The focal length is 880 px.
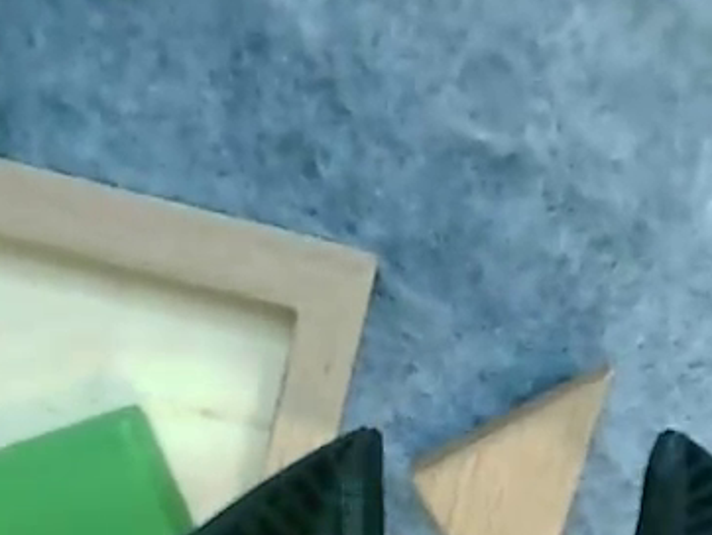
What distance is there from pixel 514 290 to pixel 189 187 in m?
0.051

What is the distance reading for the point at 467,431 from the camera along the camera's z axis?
137mm

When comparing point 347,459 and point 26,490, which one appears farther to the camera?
point 26,490

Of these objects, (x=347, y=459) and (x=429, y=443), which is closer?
(x=347, y=459)

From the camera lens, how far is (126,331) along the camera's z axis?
5.45 inches

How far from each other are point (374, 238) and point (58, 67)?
5.2 cm

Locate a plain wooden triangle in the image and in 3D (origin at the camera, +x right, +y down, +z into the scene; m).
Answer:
(514, 496), at (0.023, 0.034, 0.129)

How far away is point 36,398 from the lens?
0.142 m

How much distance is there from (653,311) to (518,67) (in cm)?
4.2

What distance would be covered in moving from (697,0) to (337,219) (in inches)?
2.39

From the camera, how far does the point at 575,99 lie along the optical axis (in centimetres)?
12.7

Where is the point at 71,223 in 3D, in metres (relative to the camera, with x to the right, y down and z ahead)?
(-0.040, -0.006, 0.130)

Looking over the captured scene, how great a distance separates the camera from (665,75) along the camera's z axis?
125 mm

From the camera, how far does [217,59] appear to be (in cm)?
13.2

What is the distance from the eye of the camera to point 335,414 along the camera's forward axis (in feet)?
0.429

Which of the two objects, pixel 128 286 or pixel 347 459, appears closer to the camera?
pixel 347 459

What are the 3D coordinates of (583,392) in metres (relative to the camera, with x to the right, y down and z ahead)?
(0.033, 0.018, 0.128)

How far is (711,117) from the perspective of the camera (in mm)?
126
